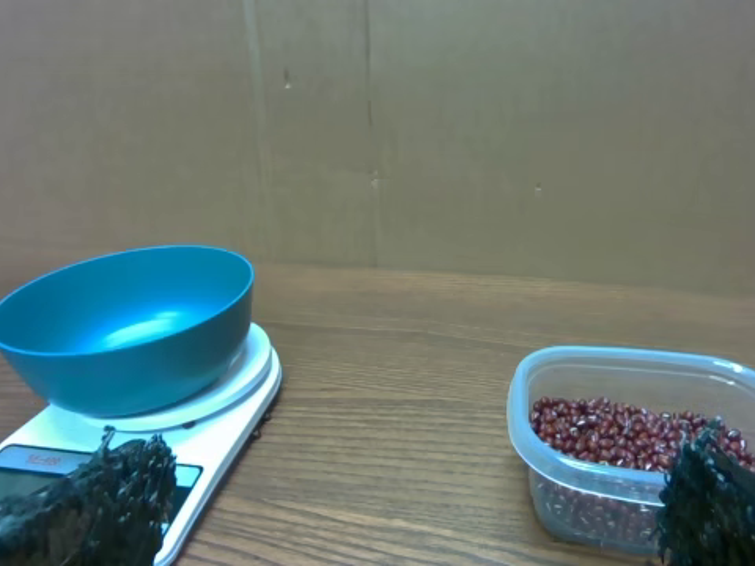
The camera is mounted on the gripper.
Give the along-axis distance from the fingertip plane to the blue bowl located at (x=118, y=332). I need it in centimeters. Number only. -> 28.5
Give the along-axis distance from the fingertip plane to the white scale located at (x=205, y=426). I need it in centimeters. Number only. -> 20.1
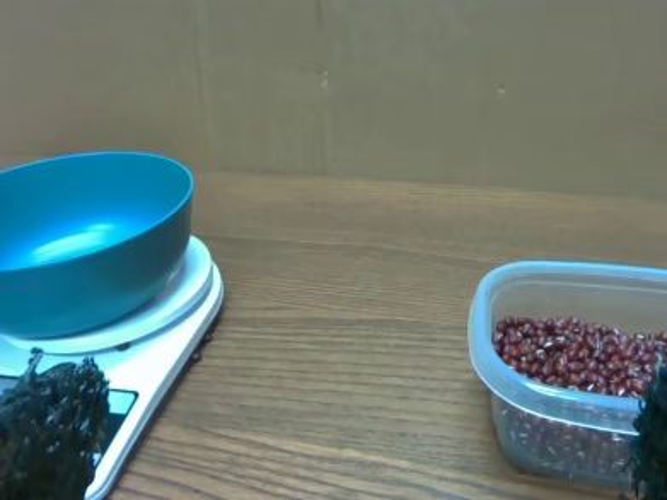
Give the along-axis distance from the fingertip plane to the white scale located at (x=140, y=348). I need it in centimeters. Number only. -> 20.1
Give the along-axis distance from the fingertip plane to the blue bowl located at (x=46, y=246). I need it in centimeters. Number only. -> 28.5
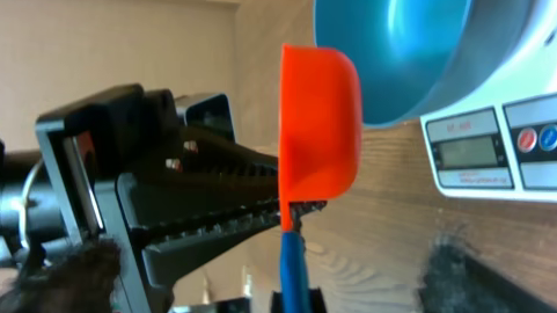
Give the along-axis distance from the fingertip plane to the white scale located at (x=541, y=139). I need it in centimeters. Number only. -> 12.8
